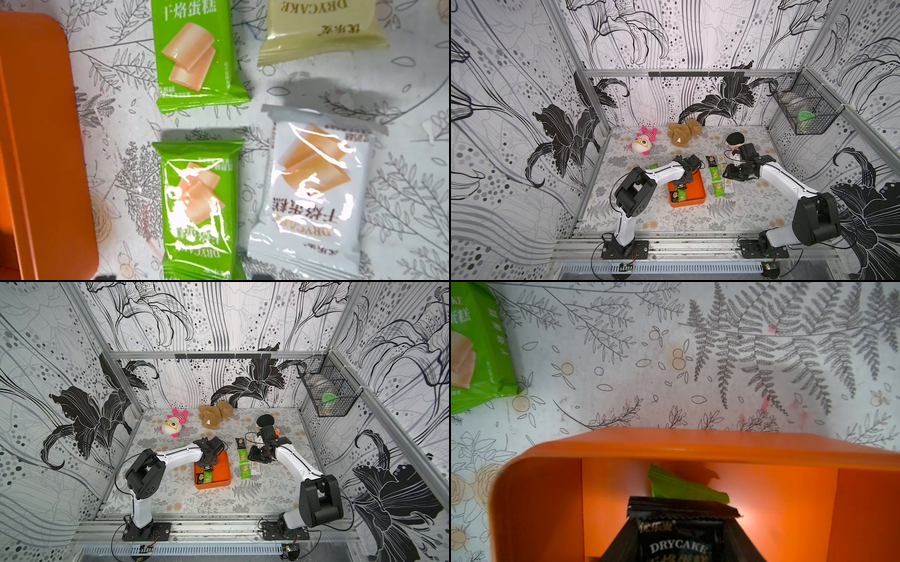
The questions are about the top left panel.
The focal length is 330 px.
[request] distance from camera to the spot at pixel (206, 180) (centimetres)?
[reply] around 18.2 cm
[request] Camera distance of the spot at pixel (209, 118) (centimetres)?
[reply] around 18.9 cm
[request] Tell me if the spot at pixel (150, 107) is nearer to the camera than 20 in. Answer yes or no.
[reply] yes
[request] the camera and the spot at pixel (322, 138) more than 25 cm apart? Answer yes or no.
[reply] no
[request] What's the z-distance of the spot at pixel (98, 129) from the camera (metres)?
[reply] around 0.213 m
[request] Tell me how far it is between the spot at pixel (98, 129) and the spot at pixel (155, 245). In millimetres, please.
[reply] around 80 mm
